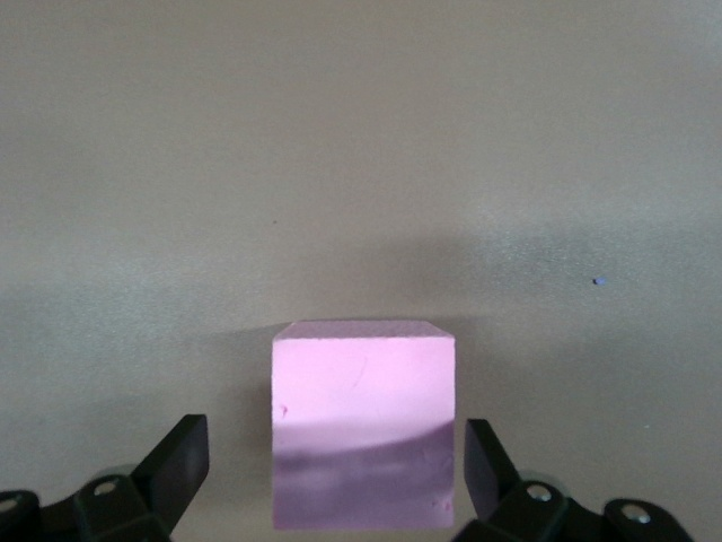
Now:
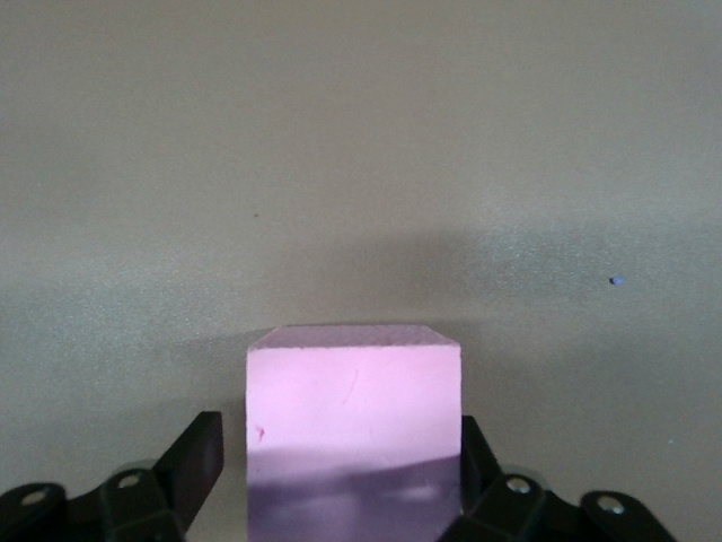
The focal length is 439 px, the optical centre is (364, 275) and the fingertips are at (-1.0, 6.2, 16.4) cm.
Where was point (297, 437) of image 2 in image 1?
[315, 414]
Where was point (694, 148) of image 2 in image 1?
[672, 160]
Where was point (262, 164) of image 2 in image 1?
[277, 174]
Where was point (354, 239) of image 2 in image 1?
[362, 243]
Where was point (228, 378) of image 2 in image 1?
[250, 367]
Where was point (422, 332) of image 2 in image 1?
[423, 326]
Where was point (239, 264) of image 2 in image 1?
[260, 266]
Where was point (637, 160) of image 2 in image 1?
[619, 172]
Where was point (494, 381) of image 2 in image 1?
[488, 371]
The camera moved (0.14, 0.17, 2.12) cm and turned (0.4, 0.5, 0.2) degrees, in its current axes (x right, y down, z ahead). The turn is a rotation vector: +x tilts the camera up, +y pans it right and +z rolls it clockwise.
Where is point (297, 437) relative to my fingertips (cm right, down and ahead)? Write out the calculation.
In image 1: (315, 414)
Lens distortion: small
Corrected for the turn = (315, 414) rotated by (-0.4, -0.5, -0.2) degrees = (311, 418)
Disparity in y = 418 − 437 = -19 px
Pixels from centre = 418 − 275 = 143 px
Depth = (focal length × move down − pixels from centre × move ahead) / disparity = (439 × 0.17 − 143 × 2.12) / (-19) = (74.63 − 303.16) / (-19) = -228.53 / (-19) = 12.0 cm
Right of the camera = (x − centre x) × depth / focal length = (297 − 364) × 12.0 / 439 = -1.8 cm
Down from the camera = (y − centre y) × depth / focal length = (437 − 275) × 12.0 / 439 = 4.4 cm
From the fingertips = (right, down, depth) − fingertips = (-1.8, 4.4, 12.0) − (-1.0, 6.2, 16.4) = (-0.8, -1.8, -4.4) cm
If I closed now, would that point be between the fingertips? no
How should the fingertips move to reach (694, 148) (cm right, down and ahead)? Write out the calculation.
In image 1: (672, 160)
Lens distortion: small
Corrected for the turn = (672, 160) rotated by (-0.4, -0.5, -0.2) degrees = (665, 163)
Disparity in x = 665 − 694 = -29 px
Pixels from centre = 665 − 364 = 301 px
Depth = (focal length × move right − pixels from centre × move ahead) / disparity = (439 × 0.14 − 301 × 2.12) / (-29) = (61.46 − 638.12) / (-29) = -576.66 / (-29) = 19.9 cm
Right of the camera = (x − centre x) × depth / focal length = (694 − 364) × 19.9 / 439 = 15.0 cm
Down from the camera = (y − centre y) × depth / focal length = (148 − 275) × 19.9 / 439 = -5.8 cm
From the fingertips = (right, down, depth) − fingertips = (15.0, -5.8, 19.9) − (-1.0, 6.2, 16.4) = (16.0, -12.0, 3.5) cm
If I closed now, would that point be between the fingertips? no
